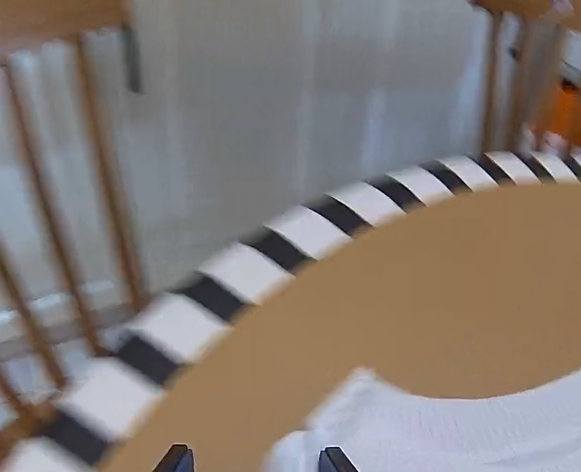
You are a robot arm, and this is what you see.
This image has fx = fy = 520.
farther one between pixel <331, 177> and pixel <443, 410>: pixel <331, 177>
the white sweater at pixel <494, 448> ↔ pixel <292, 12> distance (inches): 33.1
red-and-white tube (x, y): not visible
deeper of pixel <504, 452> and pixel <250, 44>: pixel <250, 44>
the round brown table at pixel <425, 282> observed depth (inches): 9.1
